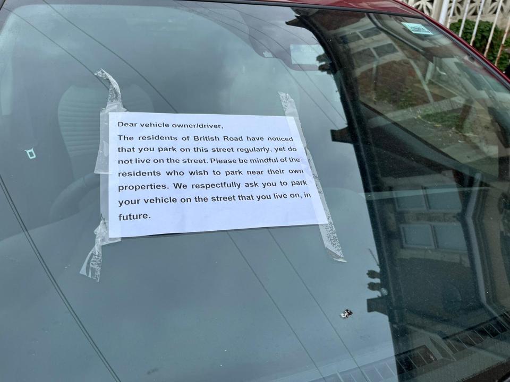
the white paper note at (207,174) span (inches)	11.5
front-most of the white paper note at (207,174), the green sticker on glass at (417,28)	white paper note
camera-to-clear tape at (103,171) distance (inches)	41.9
